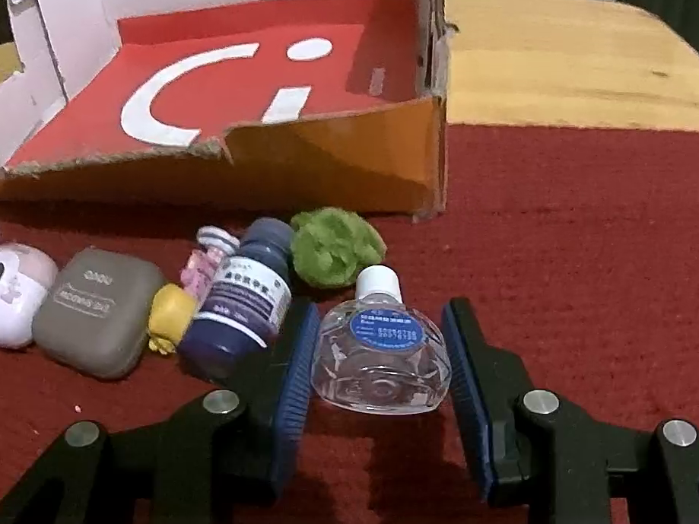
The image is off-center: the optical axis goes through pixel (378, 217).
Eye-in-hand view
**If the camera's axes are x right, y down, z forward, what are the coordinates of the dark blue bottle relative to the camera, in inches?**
[-1.6, 1.3, 5.3]

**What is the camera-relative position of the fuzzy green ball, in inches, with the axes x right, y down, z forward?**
[-0.5, 0.7, 6.0]

